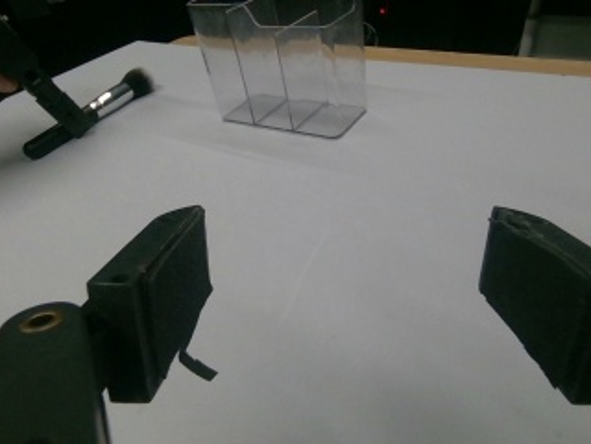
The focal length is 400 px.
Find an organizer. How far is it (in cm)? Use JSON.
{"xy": [279, 47], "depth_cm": 29.0}
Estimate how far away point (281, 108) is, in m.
0.33
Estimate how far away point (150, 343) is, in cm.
7.0
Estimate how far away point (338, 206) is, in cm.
25.9
